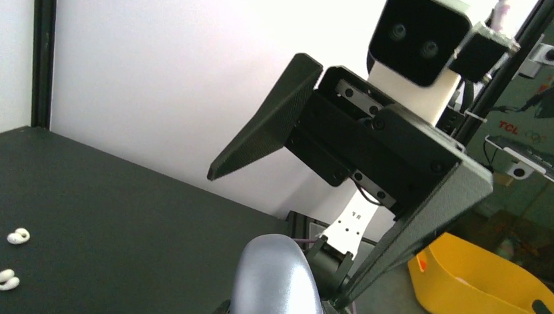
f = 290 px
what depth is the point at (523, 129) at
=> Approximately 2.314 m.
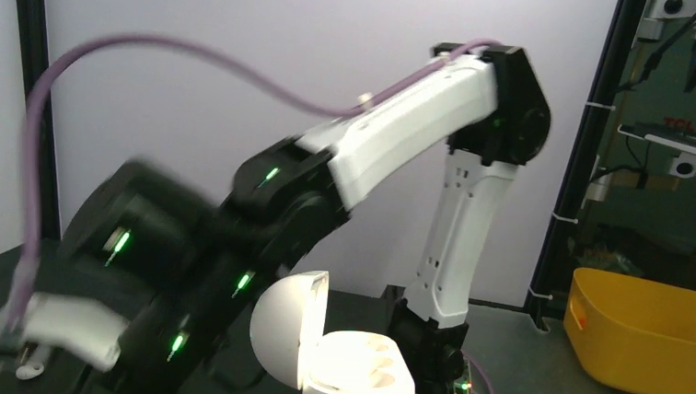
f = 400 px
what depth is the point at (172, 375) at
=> Approximately 0.259 m.
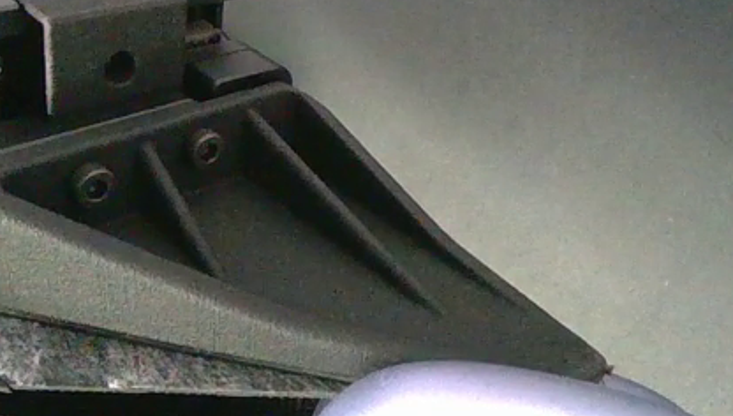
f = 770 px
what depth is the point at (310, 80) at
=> Approximately 0.494 m.
